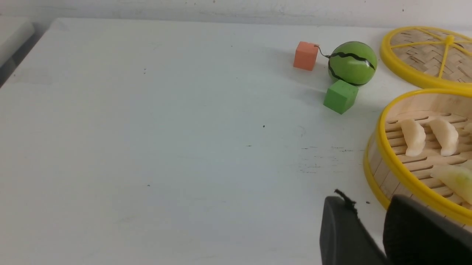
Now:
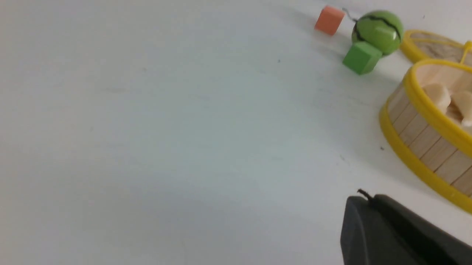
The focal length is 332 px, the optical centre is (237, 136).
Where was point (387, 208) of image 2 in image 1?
on the gripper
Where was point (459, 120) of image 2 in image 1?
[438, 150]
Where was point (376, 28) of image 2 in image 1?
[348, 62]
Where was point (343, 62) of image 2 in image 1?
[324, 103]
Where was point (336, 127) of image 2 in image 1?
[323, 189]
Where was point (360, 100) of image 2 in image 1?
[343, 147]
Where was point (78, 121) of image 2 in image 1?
out of view
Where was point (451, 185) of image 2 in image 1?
hidden
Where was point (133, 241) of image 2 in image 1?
out of view
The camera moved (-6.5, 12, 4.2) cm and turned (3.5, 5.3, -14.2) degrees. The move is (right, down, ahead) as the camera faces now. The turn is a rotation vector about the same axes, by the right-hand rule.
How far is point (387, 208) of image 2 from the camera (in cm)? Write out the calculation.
Match in image 1: it moves with the camera, so can't triangulate
Depth by eye: about 10.4 cm
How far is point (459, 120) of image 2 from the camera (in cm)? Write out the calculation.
Match in image 1: (438, 150)
Lens distortion: small
Without the rotation = (438, 150) rotated by (-3.5, -5.3, 14.2) degrees = (388, 212)
Parallax in y = 212 - 120 = 92 px
Pixels from centre = 212 - 136 = 76 px
Depth = (focal length * move down - pixels from centre * move ahead) / parallax = (332 * 12 - 76 * 4.2) / 92 = (3984 - 319.2) / 92 = 3664.8 / 92 = 39.8 cm
